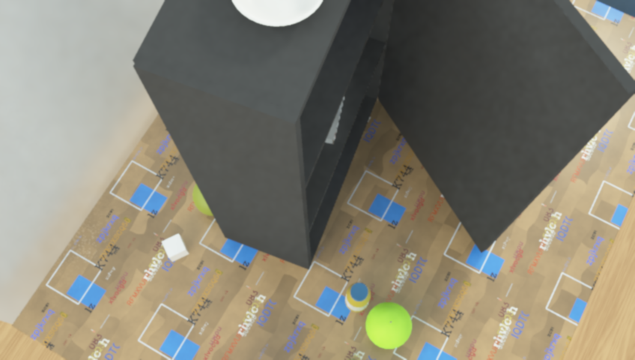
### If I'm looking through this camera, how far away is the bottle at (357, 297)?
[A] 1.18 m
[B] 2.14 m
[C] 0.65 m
A

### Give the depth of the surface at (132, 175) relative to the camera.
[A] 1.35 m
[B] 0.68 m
A

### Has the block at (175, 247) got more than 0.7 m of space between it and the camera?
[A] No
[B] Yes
B

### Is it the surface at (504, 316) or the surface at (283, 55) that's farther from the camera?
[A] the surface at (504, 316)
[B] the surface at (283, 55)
A

